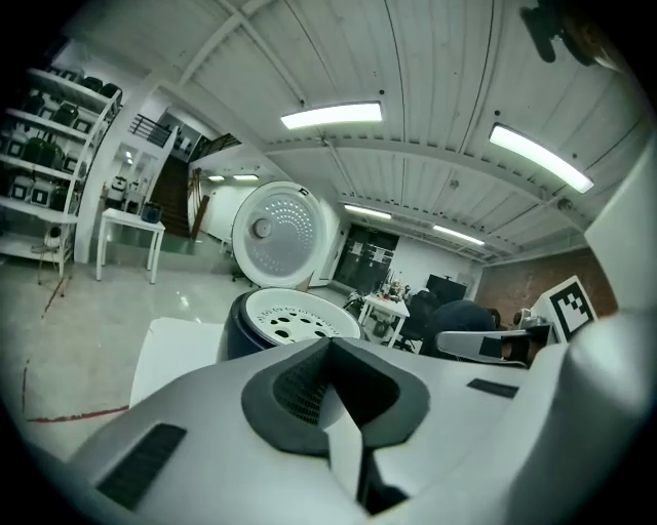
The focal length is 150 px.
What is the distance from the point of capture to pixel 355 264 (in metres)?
4.809

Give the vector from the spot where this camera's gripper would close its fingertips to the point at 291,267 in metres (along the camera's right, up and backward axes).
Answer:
(-0.110, 0.039, -0.301)

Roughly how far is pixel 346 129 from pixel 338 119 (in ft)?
2.264

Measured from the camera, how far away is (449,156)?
1.420m

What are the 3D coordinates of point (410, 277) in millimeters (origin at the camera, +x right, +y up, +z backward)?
(2490, -476, -4425)

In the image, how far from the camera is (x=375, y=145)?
1.799m

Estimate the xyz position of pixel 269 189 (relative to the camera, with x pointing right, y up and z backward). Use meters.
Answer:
(-0.127, 0.156, -0.301)

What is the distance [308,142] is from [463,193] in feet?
9.122

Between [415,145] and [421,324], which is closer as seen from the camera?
[415,145]

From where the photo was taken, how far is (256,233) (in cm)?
30.9

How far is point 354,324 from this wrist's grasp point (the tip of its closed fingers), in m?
0.222

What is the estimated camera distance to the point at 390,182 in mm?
2712

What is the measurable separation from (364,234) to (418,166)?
9.411 feet

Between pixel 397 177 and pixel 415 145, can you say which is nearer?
pixel 415 145

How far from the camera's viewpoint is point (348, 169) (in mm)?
2811

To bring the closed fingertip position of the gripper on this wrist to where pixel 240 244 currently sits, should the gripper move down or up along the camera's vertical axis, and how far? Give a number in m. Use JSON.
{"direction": "up", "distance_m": 0.088}

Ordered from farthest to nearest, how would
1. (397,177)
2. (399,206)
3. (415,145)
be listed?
(399,206) → (397,177) → (415,145)

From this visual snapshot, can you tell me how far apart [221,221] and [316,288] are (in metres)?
3.518

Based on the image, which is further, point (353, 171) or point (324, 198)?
point (324, 198)

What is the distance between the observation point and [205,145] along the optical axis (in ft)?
12.097

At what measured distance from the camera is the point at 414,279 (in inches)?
172.52

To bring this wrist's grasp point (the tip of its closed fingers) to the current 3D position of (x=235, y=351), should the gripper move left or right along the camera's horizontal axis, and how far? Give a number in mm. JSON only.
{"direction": "left", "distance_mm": 135}

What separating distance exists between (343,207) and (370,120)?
10.684 ft

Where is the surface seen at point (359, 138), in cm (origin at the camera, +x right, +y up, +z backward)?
(44.8, 179.4, -188.1)

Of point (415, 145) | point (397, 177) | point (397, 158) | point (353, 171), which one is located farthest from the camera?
point (353, 171)

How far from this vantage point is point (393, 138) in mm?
1666

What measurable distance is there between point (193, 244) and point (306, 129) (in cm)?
364.9
